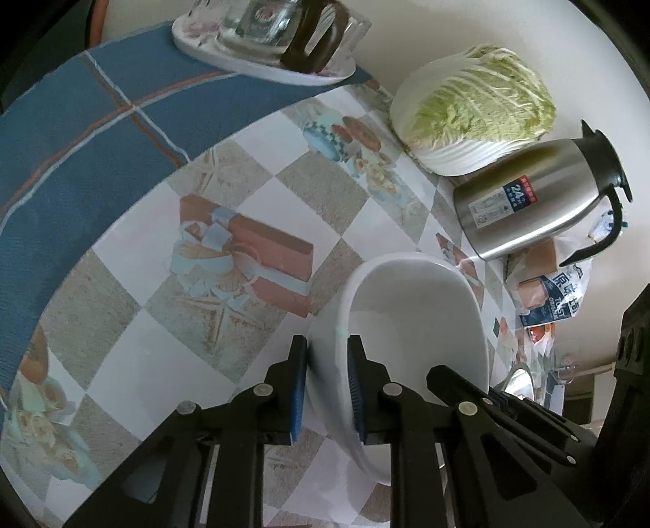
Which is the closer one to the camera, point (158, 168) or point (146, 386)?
point (146, 386)

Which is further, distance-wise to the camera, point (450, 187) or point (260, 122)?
point (450, 187)

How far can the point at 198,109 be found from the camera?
14.8cm

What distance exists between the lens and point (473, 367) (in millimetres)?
125

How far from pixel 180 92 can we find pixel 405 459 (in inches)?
10.58

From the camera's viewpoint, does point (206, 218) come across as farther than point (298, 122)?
No

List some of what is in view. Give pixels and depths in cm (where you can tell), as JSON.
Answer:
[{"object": "napa cabbage", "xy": [471, 102], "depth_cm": 16.6}, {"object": "white bowl", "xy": [419, 317], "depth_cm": 15.4}, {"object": "steel thermos jug", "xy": [536, 195]}]

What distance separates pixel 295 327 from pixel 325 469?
9.8 centimetres

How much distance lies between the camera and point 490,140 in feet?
0.624

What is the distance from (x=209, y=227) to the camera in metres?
0.134

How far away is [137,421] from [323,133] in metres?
0.260

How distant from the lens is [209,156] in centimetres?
14.4

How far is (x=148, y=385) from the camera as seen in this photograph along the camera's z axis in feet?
0.313

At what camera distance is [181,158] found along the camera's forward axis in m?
0.133

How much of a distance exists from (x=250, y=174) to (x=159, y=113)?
0.328ft

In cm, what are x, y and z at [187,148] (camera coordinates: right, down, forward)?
(-9.5, -9.0, 13.7)

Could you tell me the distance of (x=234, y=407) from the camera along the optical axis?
0.225 ft

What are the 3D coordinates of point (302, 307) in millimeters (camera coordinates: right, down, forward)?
(-13, 17, 152)
